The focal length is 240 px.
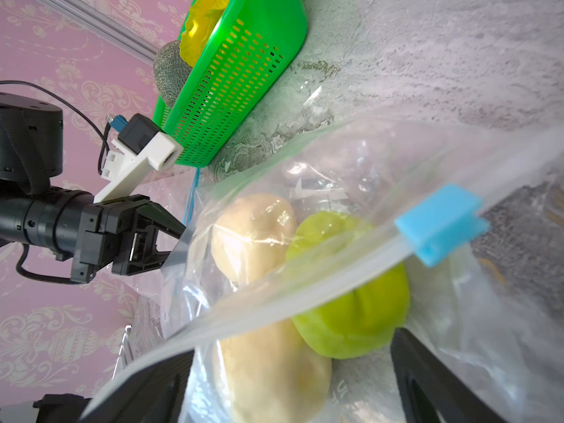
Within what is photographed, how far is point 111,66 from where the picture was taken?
0.666 metres

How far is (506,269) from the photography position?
107 millimetres

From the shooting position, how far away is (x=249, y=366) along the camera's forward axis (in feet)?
0.427

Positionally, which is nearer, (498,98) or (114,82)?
(498,98)

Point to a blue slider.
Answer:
[437, 225]

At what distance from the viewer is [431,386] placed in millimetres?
69

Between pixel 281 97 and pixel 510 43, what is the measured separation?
22.5cm

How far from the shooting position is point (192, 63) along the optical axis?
315 millimetres

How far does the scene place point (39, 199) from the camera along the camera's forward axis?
0.230m

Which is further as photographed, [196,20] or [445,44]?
[196,20]

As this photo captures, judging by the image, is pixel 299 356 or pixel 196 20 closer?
pixel 299 356

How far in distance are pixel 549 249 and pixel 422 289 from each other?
0.056m

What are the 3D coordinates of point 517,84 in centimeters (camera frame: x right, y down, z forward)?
(12.3, -6.2, 11.8)

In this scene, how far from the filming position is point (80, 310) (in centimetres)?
63.0

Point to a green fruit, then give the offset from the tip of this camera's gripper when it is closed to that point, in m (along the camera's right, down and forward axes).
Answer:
(350, 311), offset (0.028, -0.006, 0.015)

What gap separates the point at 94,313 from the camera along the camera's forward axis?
2.126ft

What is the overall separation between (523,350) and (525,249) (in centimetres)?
4.0

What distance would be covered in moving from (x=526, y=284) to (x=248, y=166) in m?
0.292

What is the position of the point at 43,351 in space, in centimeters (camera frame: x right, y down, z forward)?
(-56.8, 31.2, 59.0)
